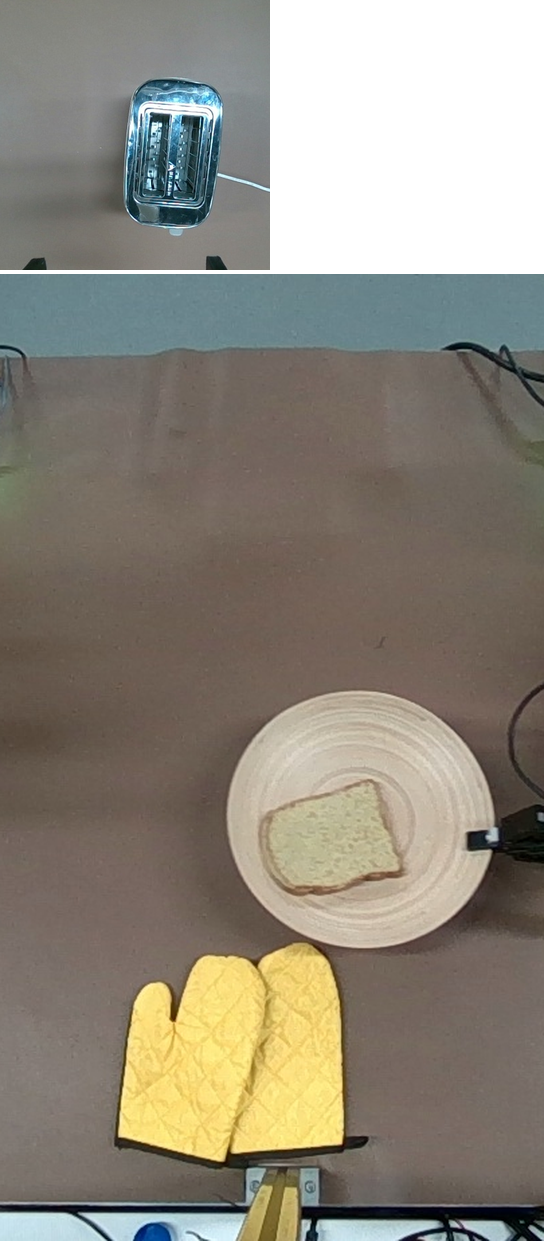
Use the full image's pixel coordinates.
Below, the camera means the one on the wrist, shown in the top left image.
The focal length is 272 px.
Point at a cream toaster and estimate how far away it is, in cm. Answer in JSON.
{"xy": [174, 162], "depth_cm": 44.5}
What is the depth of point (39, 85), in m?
0.600
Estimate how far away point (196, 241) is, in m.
0.651
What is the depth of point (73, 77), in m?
0.598
